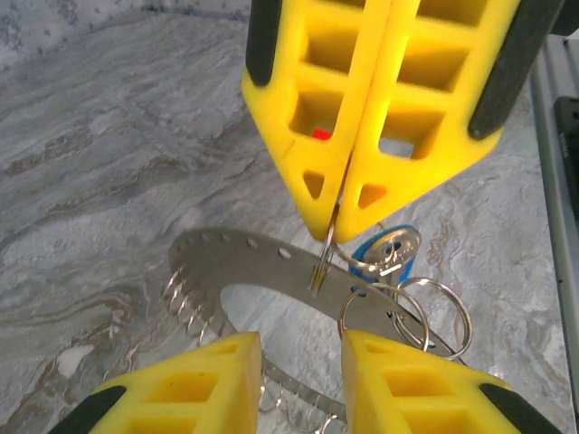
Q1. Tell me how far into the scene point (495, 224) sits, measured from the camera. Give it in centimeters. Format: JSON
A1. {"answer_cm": 29.3}

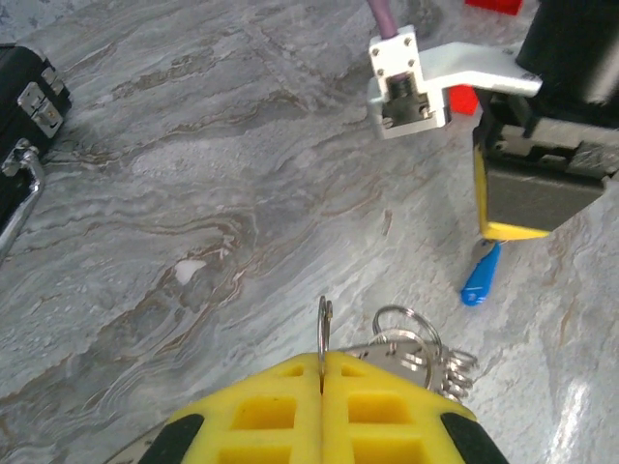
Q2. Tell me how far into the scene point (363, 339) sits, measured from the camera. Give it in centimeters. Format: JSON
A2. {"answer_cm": 23.4}

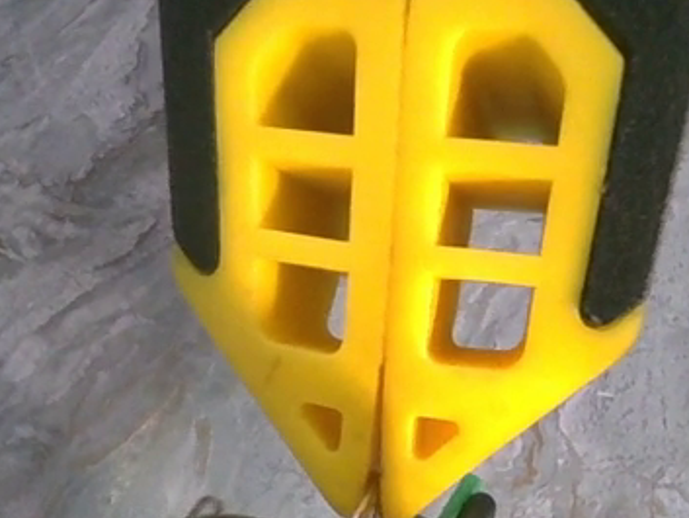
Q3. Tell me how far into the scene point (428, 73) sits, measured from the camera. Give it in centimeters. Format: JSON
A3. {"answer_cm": 7.3}

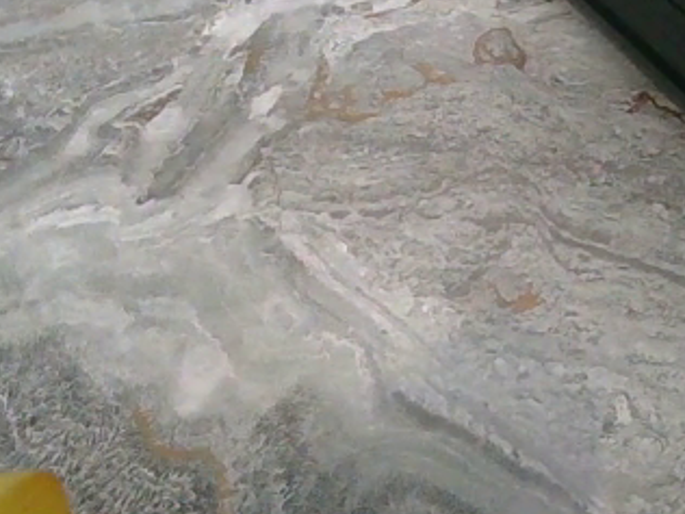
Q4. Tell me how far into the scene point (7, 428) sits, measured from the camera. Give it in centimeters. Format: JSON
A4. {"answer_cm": 18.0}

